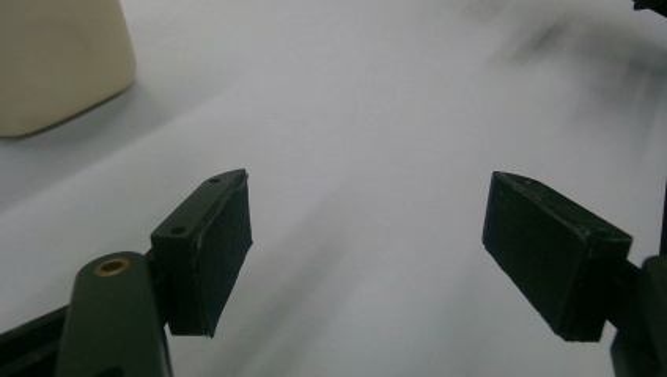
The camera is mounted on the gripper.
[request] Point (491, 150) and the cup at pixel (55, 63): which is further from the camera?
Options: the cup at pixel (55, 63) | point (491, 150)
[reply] point (491, 150)
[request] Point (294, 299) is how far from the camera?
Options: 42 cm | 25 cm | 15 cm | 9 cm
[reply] 15 cm
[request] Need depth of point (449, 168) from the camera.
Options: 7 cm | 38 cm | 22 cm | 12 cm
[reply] 22 cm
